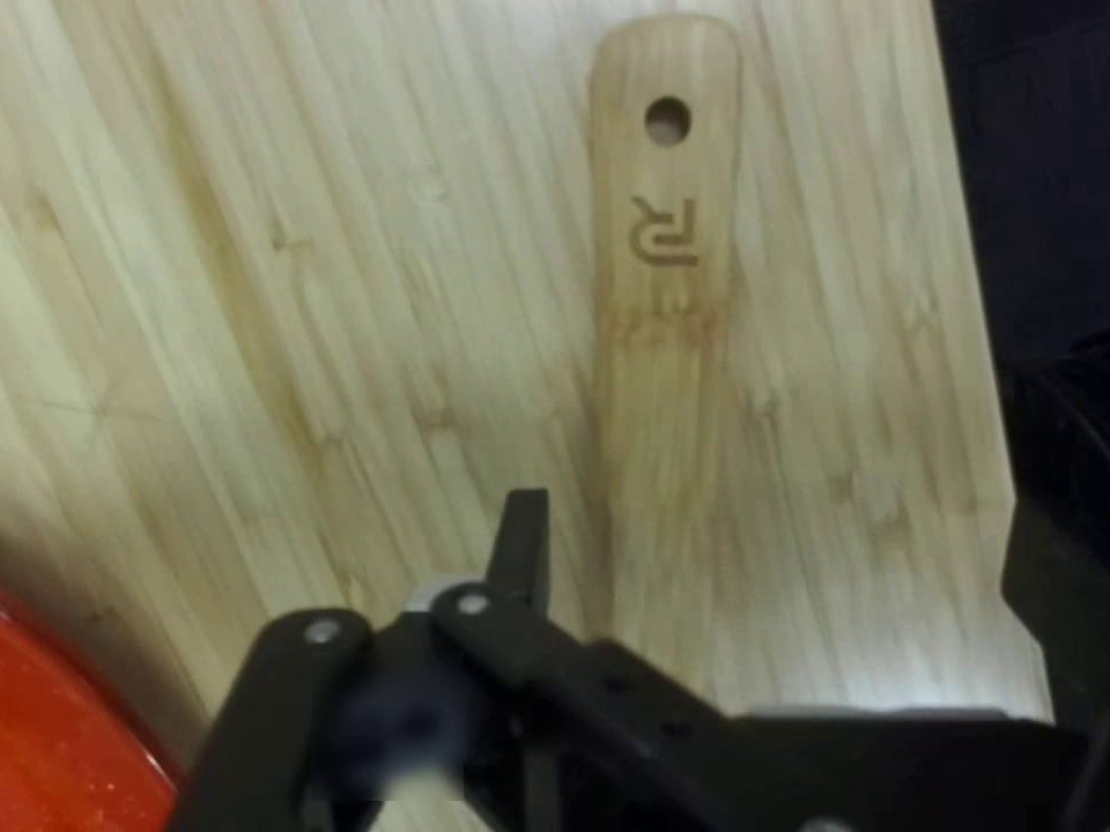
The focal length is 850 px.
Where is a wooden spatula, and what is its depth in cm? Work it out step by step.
Position in the image: (663, 381)
Endpoints: (594, 350), (727, 350)
Size in the image = 727 - 594 = 133 px
Physical size: about 2.4 cm
Distance = focal length * physical size / size in the image = 850 * 2.4 / 133 = 15.3 cm
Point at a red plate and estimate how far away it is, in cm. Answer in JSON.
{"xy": [2, 718], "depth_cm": 16.6}
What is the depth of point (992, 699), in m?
0.179
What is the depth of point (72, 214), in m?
0.152
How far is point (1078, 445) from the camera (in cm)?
35.0
